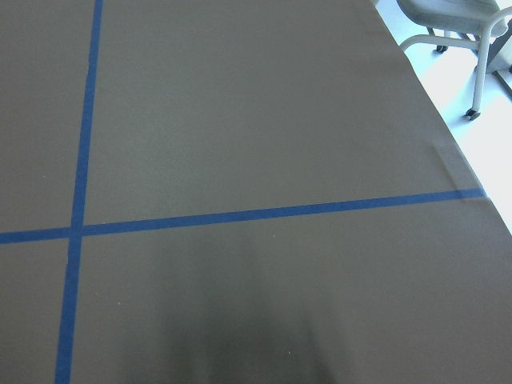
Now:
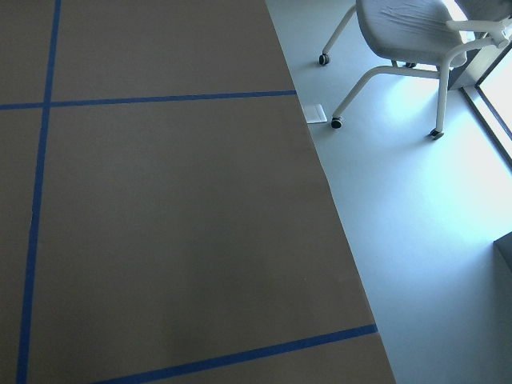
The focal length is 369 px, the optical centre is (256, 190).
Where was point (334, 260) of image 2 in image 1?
[427, 127]
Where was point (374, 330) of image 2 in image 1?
[483, 194]
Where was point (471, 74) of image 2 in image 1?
[505, 56]
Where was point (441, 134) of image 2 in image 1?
[477, 114]
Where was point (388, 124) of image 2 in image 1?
hidden
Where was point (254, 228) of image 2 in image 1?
[334, 94]
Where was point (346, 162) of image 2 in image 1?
hidden
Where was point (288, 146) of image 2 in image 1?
[361, 28]
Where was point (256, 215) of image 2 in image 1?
[335, 83]
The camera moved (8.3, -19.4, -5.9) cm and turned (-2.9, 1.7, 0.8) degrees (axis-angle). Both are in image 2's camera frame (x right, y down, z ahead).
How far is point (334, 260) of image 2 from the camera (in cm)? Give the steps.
Same point in image 1: (427, 127)
Lens distortion: small
Corrected for the turn = (427, 127) rotated by (2.9, -1.7, -0.8) degrees = (414, 106)
Shift in y = 106 − 260 = -154 px
Pixels from centre = 106 − 190 = -84 px
Depth = (focal length × move down − pixels from centre × move ahead) / shift = (369 × (-19.4) − (-84) × (-5.9)) / (-154) = (-7158.6 − 495.6) / (-154) = -7654.2 / (-154) = 49.7 cm
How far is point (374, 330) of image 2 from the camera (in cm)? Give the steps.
Same point in image 1: (483, 194)
Lens distortion: small
Corrected for the turn = (483, 194) rotated by (2.9, -1.7, -0.8) degrees = (468, 172)
Shift in y = 172 − 330 = -158 px
Pixels from centre = 172 − 190 = -18 px
Depth = (focal length × move down − pixels from centre × move ahead) / shift = (369 × (-19.4) − (-18) × (-5.9)) / (-158) = (-7158.6 − 106.2) / (-158) = -7264.8 / (-158) = 46.0 cm
